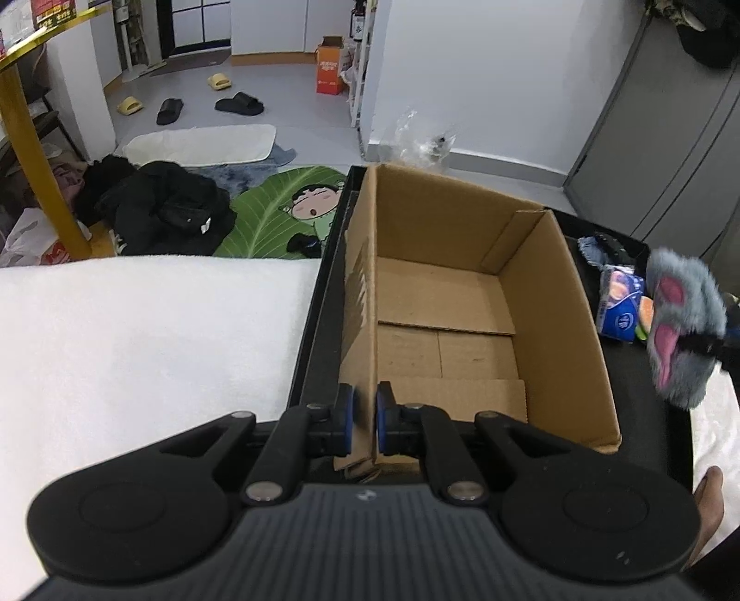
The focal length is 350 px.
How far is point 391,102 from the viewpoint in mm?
1007

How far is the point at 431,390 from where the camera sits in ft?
0.728

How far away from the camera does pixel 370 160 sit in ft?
3.883

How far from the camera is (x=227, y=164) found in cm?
108.8

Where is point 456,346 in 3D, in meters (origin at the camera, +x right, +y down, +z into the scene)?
(0.070, 0.029, 0.254)

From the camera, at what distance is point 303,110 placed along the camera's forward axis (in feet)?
4.497

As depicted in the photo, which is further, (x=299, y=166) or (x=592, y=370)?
(x=299, y=166)

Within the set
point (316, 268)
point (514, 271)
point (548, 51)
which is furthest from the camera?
point (548, 51)

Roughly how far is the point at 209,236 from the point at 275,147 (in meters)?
0.565

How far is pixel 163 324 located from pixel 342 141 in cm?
120.4

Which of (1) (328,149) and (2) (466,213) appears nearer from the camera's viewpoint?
(2) (466,213)

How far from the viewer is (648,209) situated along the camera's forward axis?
855mm

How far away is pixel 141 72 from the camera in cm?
167.5

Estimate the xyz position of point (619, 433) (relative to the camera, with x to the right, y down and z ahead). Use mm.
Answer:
(144, 71, 145)

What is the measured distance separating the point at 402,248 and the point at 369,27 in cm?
117.5

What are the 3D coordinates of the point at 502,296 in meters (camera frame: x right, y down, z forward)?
(0.122, -0.011, 0.287)

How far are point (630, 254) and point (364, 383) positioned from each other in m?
0.445

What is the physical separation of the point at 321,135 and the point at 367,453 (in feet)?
4.499

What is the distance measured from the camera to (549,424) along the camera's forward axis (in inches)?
8.15

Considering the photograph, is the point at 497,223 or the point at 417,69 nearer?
the point at 497,223

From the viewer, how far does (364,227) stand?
8.03 inches

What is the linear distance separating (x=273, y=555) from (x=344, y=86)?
185.1 centimetres

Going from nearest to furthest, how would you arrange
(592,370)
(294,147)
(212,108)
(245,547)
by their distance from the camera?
(245,547)
(592,370)
(294,147)
(212,108)
